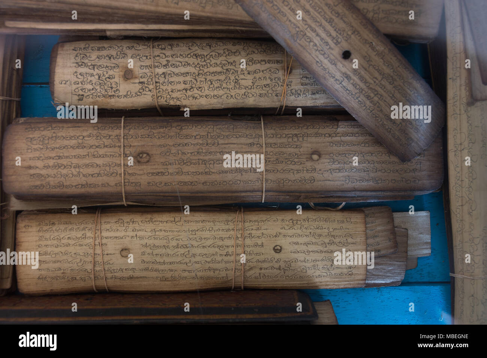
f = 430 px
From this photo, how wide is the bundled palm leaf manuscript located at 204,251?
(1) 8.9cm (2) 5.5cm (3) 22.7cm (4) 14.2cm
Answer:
(2)
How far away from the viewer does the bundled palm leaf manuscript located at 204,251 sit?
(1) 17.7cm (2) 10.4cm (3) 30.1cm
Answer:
(3)
